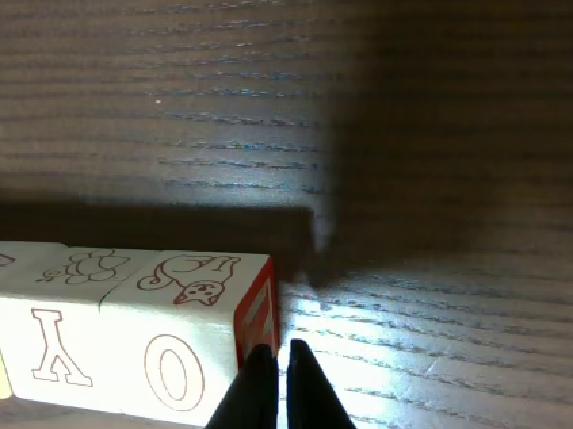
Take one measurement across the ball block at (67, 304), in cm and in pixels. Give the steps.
Physical span ≈ 3.9 cm
Edges: (51, 402), (77, 248)
Span in the image = √((77 − 51)² + (402 − 248)²) = 156 px
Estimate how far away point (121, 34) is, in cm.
10.2
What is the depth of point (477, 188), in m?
0.093
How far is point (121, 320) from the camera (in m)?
0.091
